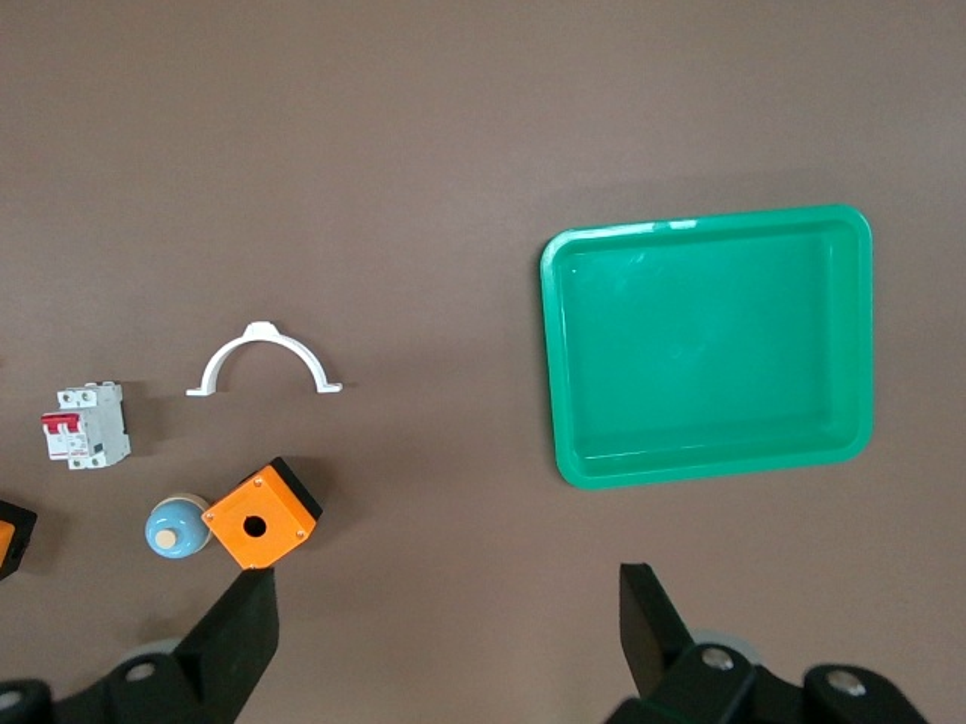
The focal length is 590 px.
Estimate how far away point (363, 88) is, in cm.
56.1
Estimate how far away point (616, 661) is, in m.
0.661
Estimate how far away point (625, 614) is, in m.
0.144
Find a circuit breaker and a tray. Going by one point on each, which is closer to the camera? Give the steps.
Circuit breaker: at (85, 433), depth ≈ 53.3 cm
Tray: at (710, 338), depth ≈ 61.0 cm
Compare the depths: 53.3 < 61.0
Closer: circuit breaker
